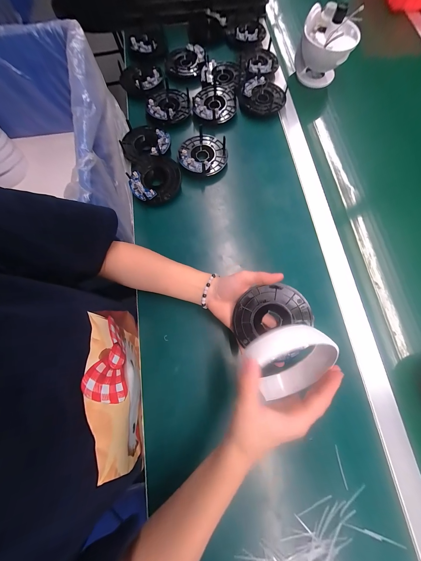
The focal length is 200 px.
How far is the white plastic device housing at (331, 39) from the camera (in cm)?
47.1
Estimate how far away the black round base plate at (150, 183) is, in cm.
41.4
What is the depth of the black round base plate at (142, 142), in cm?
43.0
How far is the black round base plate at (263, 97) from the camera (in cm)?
47.2
